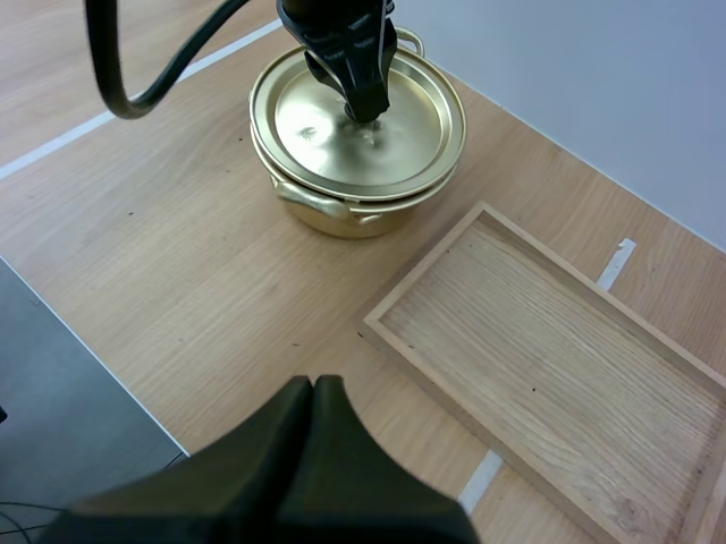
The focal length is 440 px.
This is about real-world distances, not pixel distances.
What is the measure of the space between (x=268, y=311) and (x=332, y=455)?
27.4 cm

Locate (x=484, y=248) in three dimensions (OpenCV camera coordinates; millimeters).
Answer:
(103, -24, 380)

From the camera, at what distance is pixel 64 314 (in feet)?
1.042

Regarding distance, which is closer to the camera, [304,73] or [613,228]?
[304,73]

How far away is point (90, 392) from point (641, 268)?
3.583ft

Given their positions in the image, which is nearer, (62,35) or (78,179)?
(78,179)

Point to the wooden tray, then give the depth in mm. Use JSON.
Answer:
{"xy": [545, 353], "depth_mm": 342}

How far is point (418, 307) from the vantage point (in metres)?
0.347

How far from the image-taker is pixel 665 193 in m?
0.427

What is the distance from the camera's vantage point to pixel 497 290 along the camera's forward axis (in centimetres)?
36.3

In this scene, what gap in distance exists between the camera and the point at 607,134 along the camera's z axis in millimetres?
428

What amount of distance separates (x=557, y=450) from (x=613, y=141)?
30.3 cm

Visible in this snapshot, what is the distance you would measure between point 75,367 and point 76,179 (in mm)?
821

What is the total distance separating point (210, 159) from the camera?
1.312ft

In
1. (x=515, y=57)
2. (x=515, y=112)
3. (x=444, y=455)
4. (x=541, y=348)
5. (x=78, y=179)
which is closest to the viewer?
(x=444, y=455)

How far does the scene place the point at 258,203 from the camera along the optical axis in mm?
384

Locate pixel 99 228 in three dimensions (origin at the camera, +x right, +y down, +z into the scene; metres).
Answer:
(-0.216, -0.039, 0.353)

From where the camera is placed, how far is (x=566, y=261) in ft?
1.300
